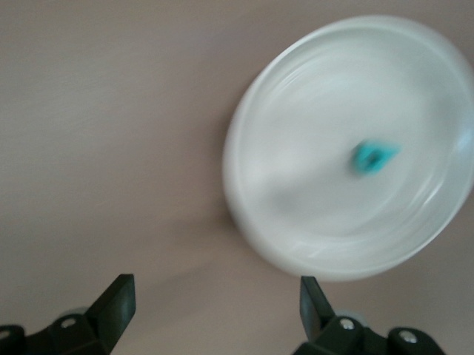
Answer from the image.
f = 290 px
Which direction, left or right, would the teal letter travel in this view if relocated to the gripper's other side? left
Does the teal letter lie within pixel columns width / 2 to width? yes
